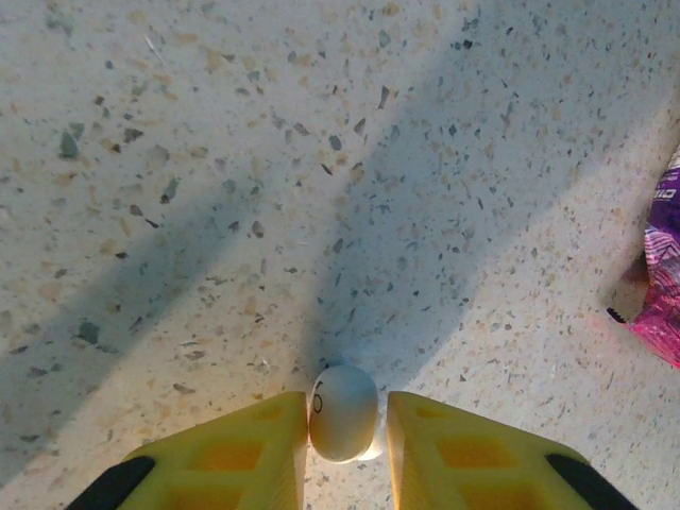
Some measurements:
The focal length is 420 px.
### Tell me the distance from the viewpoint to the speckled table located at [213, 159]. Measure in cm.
7.6 cm

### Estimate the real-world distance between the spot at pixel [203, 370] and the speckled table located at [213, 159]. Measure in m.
0.042 m

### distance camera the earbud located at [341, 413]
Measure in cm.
8.7 cm

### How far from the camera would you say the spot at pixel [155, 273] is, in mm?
75 mm

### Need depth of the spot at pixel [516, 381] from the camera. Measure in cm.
13.9 cm

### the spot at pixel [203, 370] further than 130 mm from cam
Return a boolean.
false

